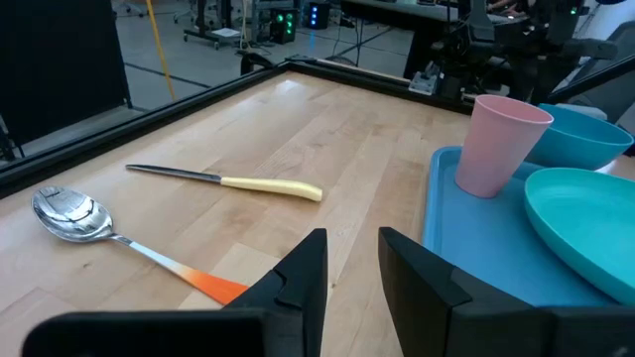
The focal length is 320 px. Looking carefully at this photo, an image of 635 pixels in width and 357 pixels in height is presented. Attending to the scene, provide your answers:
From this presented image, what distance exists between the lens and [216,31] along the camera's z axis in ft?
12.151

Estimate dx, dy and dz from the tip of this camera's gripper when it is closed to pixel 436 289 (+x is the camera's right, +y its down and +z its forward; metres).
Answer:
(0.013, 0.003, -0.045)

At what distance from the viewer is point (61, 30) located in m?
1.774

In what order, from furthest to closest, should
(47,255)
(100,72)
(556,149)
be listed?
1. (100,72)
2. (556,149)
3. (47,255)

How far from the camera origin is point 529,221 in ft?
1.223

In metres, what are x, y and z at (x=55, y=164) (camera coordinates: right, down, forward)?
(-0.277, -0.018, 0.332)

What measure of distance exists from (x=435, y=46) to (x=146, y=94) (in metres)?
2.470

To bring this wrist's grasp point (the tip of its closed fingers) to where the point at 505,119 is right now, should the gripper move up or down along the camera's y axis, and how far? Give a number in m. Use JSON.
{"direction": "up", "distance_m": 0.085}

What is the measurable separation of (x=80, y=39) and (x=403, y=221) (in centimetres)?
235.2

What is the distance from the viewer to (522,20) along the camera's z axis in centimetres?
48.2

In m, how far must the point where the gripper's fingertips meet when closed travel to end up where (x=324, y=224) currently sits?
0.214

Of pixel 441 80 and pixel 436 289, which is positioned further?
pixel 441 80

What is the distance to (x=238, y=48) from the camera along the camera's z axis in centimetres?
377.0

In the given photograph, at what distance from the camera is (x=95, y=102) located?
207.4cm

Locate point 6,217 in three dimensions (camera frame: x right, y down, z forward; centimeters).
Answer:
(-26.8, 3.1, 27.2)

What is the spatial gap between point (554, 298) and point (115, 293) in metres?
0.356

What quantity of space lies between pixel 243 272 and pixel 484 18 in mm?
605

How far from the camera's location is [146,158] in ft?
1.236

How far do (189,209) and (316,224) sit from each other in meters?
0.125

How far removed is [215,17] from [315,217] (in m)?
4.260

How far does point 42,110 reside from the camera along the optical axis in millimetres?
1755

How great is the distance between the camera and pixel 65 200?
25.8 centimetres

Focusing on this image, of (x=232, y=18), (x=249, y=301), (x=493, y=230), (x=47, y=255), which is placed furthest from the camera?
(x=232, y=18)

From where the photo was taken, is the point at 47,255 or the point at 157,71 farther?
the point at 157,71

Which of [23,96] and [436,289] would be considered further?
[23,96]

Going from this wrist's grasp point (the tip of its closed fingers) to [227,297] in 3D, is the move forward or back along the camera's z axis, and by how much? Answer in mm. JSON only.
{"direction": "forward", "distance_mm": 127}

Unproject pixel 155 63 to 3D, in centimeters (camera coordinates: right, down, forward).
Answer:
(-154.5, -110.4, 299.0)
